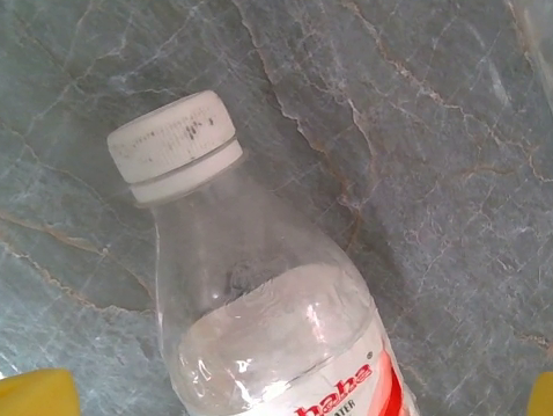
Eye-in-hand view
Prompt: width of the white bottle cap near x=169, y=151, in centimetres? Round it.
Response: 2 centimetres

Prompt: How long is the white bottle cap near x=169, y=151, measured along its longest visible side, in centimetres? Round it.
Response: 3 centimetres

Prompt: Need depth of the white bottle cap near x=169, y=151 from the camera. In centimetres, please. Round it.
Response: 11 centimetres

